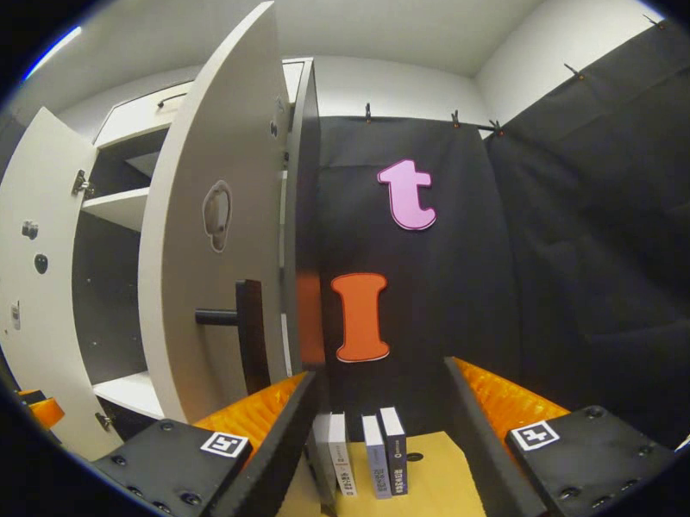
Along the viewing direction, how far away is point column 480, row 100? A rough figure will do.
135 cm
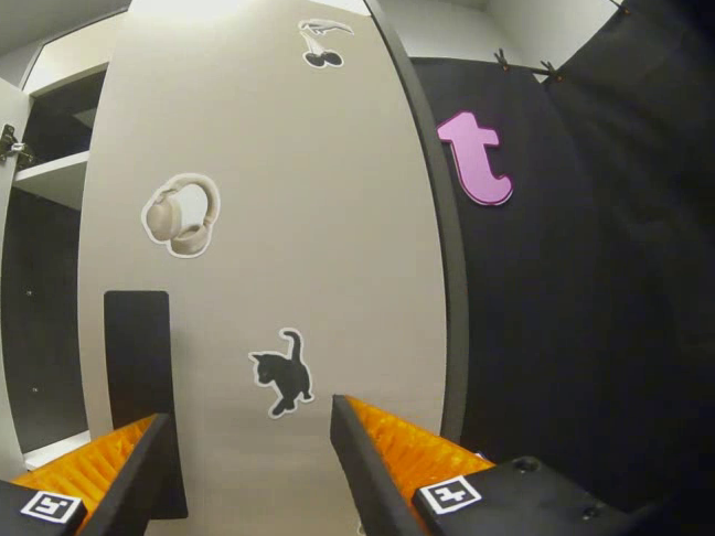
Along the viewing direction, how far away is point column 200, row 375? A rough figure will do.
19 cm
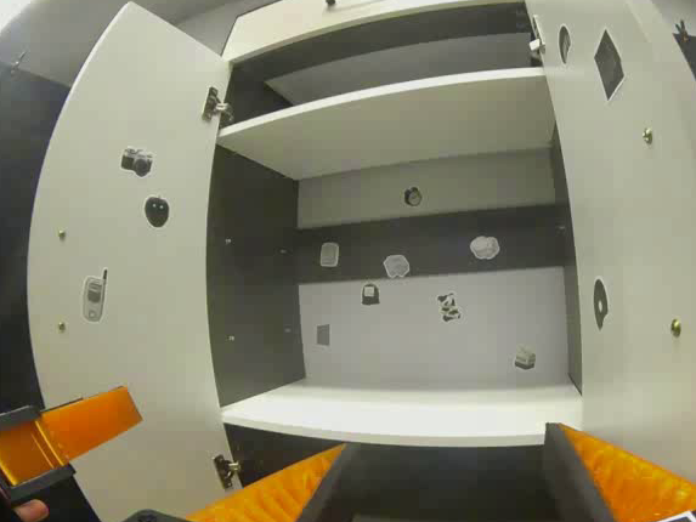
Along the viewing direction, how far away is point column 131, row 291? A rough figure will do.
40 cm
